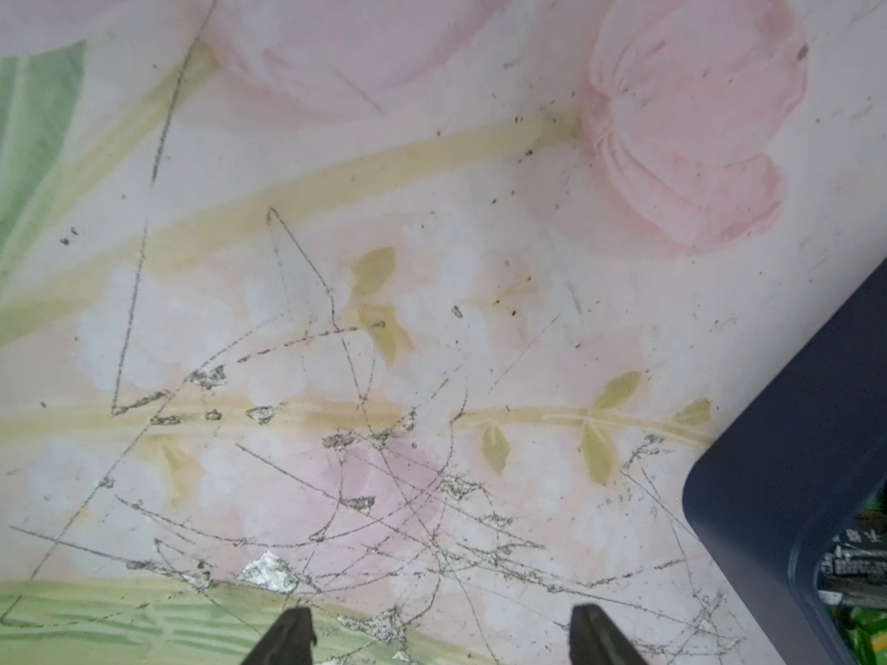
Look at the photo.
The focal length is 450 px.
Horizontally speaking, is the box at [838, 419] right of the tool tip? Return a boolean.
Answer: True
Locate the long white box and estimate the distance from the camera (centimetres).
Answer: Can't see any long white box
